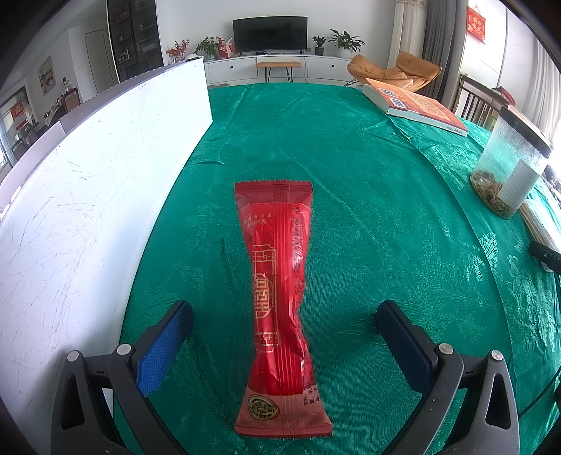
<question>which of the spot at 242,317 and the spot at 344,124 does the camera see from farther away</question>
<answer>The spot at 344,124.</answer>
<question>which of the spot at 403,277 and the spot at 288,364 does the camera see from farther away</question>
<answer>The spot at 403,277.</answer>
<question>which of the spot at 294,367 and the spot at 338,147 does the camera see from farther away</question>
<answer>The spot at 338,147.</answer>
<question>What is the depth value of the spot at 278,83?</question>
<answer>38.3 cm.</answer>
